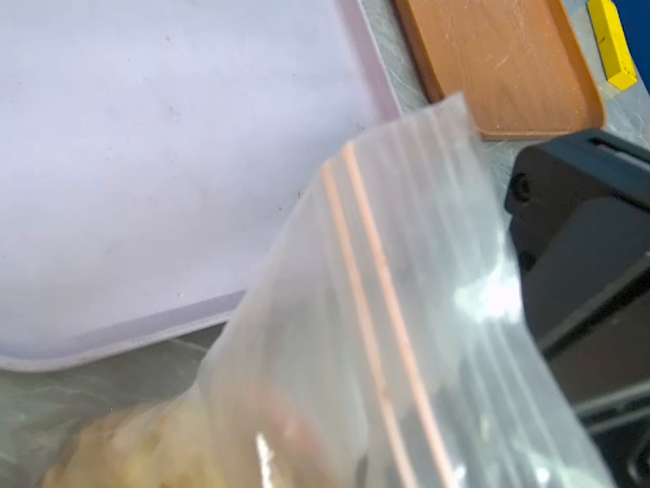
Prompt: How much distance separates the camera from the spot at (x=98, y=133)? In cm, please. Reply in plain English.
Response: Approximately 17.8 centimeters.

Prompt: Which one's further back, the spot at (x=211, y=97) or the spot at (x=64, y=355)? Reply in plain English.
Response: I think the spot at (x=211, y=97).

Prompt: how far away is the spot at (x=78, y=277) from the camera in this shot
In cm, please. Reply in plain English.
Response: Around 15.6 centimeters.

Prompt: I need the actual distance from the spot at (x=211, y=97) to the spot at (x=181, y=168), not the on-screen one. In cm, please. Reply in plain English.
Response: Around 3.8 centimeters.

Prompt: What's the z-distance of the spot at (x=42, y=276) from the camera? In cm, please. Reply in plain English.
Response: Looks like 15.0 centimeters.

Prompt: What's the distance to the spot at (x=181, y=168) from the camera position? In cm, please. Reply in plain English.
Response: Somewhere near 19.3 centimeters.

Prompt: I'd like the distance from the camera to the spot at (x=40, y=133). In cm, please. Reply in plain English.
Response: Roughly 16.6 centimeters from the viewpoint.

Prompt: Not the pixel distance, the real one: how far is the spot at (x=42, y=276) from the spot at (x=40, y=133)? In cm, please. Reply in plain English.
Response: Roughly 4.8 centimeters in a straight line.

